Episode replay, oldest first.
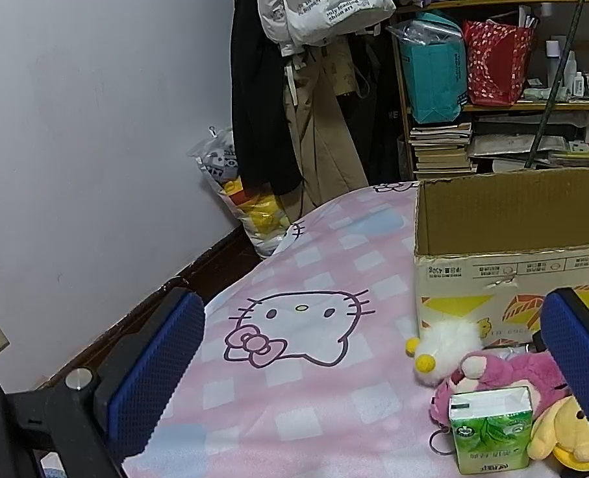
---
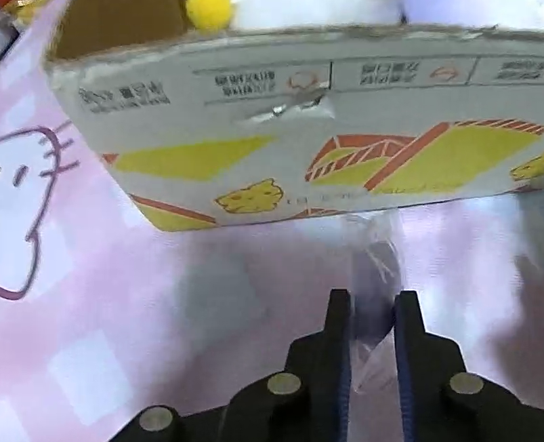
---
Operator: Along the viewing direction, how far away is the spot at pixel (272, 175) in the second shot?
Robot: ~15.2 centimeters
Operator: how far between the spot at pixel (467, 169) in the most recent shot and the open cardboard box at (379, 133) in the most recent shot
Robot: ~5.2 centimeters
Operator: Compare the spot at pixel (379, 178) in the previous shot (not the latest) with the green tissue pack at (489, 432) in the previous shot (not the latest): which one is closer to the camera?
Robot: the green tissue pack at (489, 432) in the previous shot (not the latest)
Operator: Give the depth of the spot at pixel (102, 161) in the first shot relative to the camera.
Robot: ~104.5 centimeters
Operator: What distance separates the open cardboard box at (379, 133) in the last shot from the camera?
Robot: ~13.0 centimeters
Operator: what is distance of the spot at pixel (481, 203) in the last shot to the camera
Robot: ~18.5 centimeters
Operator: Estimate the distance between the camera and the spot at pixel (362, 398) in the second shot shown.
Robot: ~15.6 centimeters
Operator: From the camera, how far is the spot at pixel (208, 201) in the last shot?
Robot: ~16.8 centimeters
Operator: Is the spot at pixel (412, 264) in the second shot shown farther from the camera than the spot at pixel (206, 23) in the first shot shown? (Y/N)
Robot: N
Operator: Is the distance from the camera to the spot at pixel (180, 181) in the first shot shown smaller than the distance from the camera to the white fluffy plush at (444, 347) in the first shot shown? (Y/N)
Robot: N
